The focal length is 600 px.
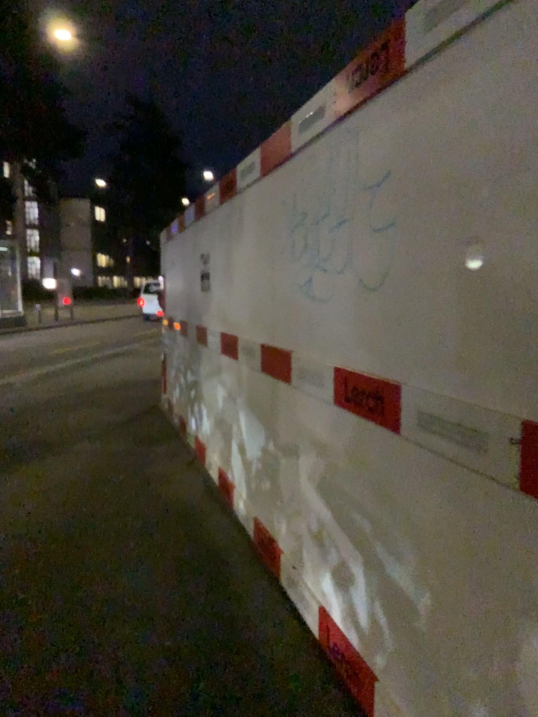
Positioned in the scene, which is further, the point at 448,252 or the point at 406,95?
the point at 406,95

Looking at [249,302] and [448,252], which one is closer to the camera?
[448,252]

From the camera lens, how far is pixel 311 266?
8.05 ft

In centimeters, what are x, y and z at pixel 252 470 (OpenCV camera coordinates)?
(-9, 69, 348)

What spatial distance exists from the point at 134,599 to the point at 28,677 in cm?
60

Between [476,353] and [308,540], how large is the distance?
1.47 metres

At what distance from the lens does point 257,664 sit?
2.27 metres

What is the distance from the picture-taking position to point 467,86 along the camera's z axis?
1380 mm

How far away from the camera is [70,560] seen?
10.2 ft

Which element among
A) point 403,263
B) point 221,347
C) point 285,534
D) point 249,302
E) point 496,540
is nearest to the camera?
point 496,540

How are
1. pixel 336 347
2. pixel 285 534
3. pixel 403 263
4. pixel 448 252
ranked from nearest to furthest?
1. pixel 448 252
2. pixel 403 263
3. pixel 336 347
4. pixel 285 534

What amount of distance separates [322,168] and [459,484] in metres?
1.33

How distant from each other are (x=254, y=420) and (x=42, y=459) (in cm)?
245

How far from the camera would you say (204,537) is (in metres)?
3.38

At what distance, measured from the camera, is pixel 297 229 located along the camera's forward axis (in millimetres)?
2594

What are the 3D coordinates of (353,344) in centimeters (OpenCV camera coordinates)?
(30, -2, 209)

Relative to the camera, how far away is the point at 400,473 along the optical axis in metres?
1.77

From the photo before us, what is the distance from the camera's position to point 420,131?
1.59 metres

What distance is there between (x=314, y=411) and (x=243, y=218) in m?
1.49

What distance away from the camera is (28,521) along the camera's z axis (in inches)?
143

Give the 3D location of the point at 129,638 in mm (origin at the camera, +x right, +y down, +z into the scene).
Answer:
(-560, 1160, 2422)

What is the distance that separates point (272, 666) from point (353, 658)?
1.12 feet

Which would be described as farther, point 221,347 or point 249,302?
point 221,347
